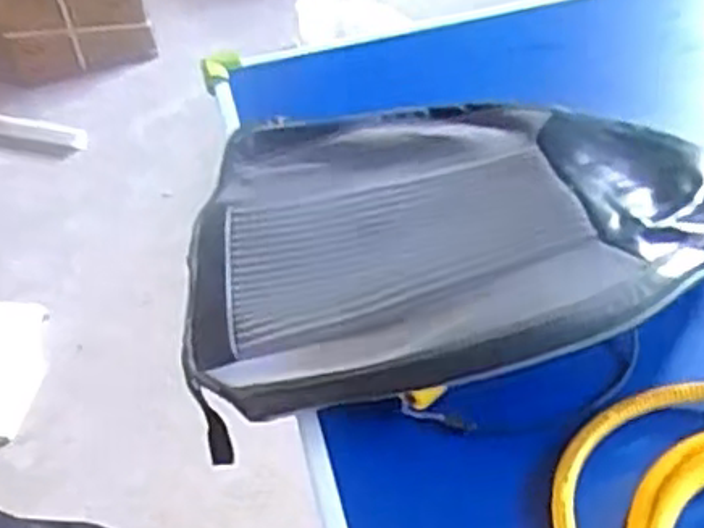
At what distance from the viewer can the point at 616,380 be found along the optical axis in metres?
0.92

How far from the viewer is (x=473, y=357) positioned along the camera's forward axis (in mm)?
881

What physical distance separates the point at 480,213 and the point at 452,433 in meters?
0.30

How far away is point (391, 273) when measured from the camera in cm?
105.6

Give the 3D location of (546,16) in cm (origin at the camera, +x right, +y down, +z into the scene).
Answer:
(30.5, -37.8, 149.7)

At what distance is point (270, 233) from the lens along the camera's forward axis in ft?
3.87

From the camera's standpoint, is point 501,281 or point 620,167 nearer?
point 501,281

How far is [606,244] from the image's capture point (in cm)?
95.7

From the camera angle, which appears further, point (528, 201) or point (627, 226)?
point (528, 201)

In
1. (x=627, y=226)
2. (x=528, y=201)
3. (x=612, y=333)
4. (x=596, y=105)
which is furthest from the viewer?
(x=596, y=105)

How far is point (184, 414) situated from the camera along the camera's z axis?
6.967 ft

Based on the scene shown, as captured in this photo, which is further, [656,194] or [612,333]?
[656,194]

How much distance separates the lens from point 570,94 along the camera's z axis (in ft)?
4.84

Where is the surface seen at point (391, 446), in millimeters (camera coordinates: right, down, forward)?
(40, 178, 905)

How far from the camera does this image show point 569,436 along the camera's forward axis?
877mm

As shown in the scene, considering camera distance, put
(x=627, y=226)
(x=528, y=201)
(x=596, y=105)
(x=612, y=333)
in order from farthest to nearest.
(x=596, y=105), (x=528, y=201), (x=627, y=226), (x=612, y=333)

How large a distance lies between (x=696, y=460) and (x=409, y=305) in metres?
0.33

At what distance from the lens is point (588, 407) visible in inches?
35.20

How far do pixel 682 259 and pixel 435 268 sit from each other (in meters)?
0.26

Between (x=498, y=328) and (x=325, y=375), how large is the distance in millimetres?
172

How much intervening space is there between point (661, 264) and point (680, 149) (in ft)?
0.72

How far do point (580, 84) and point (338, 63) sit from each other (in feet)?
1.23

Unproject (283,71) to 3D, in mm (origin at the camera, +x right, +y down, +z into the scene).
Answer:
(-103, -297, 1544)
